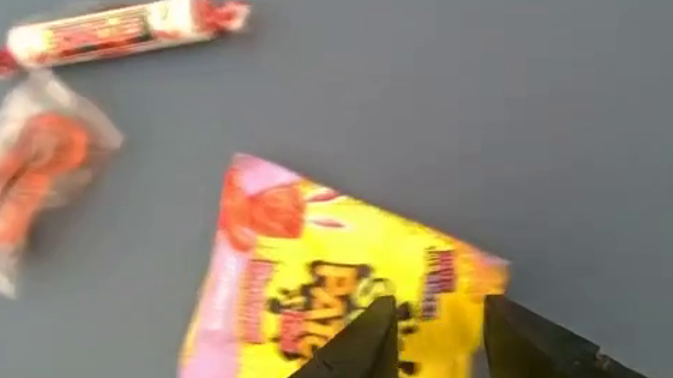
What is the distance that the fingertips are from the yellow packet near <309, 302>? Report lengths in centimetres. Roughly is fine.

about 3cm

How far apart are the jaw tips and the pink-white stick near <117, 30>? Report lengths in centimetres. Roughly is fine.

about 12cm

